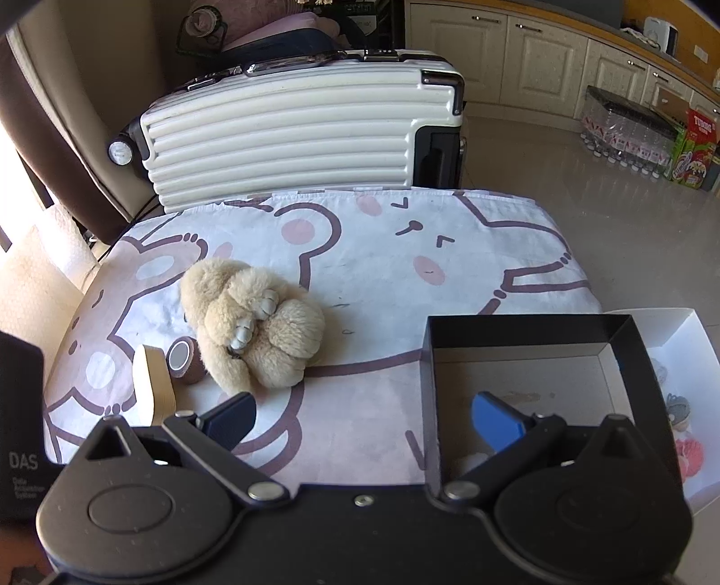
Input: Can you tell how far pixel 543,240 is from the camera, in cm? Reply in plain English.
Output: Pixel 543,240 lies at roughly 39.1 cm from the camera.
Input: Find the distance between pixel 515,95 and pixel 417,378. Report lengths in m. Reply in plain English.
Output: Going straight from pixel 515,95 to pixel 417,378 covers 1.241 m.
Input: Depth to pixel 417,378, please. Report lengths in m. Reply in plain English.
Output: The distance between the lens and pixel 417,378 is 0.287 m.
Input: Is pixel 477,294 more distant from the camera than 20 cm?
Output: yep
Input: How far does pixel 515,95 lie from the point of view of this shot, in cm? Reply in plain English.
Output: Pixel 515,95 sits 98.9 cm from the camera.
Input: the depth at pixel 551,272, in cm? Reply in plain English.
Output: From the viewpoint of this photo, pixel 551,272 is 35.7 cm away.
